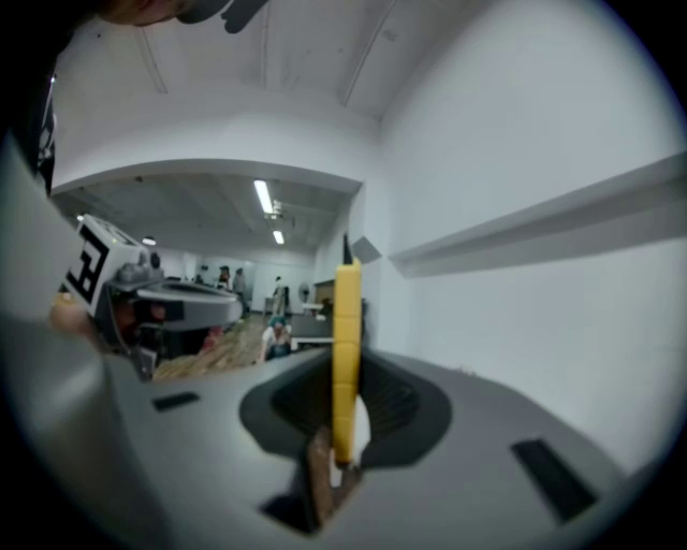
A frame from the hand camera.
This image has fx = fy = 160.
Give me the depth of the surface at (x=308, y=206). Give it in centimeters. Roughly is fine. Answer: 343cm
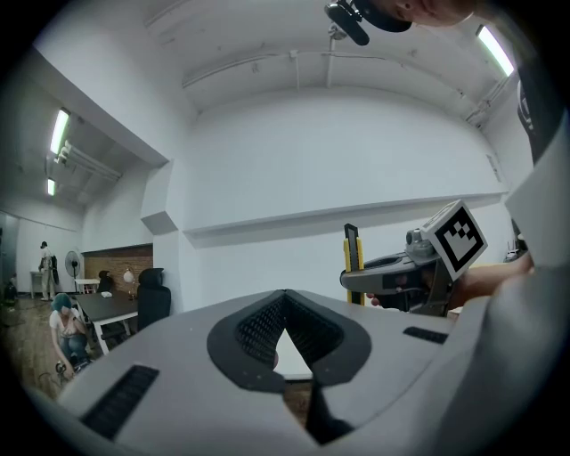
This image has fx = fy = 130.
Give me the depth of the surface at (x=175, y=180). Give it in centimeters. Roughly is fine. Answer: 94cm
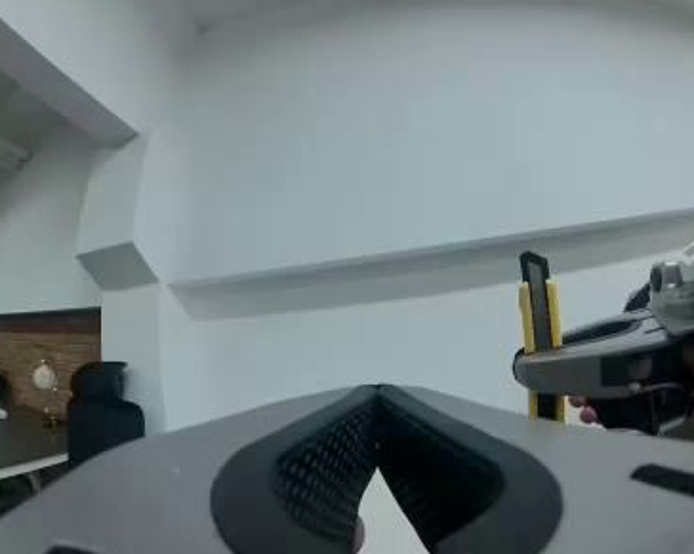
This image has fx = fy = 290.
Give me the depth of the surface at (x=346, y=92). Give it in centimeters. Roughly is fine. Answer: 104cm
